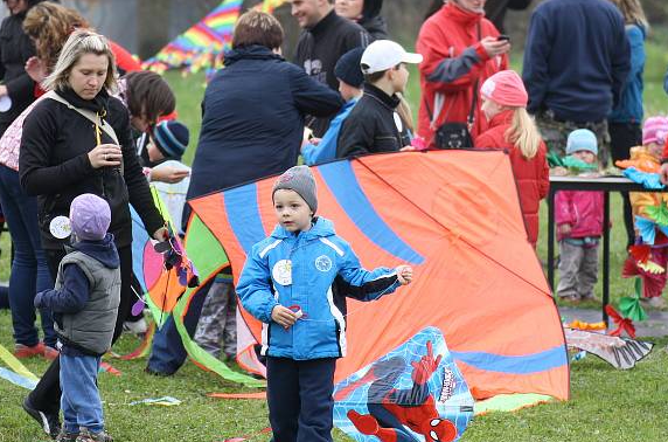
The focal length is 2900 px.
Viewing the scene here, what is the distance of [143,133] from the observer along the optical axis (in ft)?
55.7

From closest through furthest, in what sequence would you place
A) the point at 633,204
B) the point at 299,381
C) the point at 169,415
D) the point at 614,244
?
the point at 299,381
the point at 169,415
the point at 633,204
the point at 614,244

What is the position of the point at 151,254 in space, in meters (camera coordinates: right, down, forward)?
(-1.00, 0.18, 15.76)

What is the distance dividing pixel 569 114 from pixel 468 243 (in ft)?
18.2

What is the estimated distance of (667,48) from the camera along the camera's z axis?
57.3m

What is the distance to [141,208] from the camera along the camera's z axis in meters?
13.3

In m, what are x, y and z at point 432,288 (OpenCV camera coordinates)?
(0.49, 0.33, 14.25)

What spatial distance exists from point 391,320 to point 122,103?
181cm

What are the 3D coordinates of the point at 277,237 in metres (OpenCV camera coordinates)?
(-0.21, 0.06, 10.64)

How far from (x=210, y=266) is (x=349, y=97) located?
62.0 inches

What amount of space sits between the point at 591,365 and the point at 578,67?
14.0ft

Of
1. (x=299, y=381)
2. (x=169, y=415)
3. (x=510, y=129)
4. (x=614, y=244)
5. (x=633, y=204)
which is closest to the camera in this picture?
(x=299, y=381)

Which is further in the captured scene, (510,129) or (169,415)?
(510,129)

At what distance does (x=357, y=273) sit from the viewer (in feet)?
34.9

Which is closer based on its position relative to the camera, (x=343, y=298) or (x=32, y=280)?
(x=343, y=298)

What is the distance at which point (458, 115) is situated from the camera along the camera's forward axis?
720 inches

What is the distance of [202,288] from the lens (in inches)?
607

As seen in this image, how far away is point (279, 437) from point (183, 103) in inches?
1177

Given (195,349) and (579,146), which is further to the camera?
(579,146)

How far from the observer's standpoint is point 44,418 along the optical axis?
12.5 metres

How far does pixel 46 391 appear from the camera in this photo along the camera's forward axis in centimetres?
1247

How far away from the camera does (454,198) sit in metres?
14.5

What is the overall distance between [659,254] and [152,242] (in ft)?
17.3
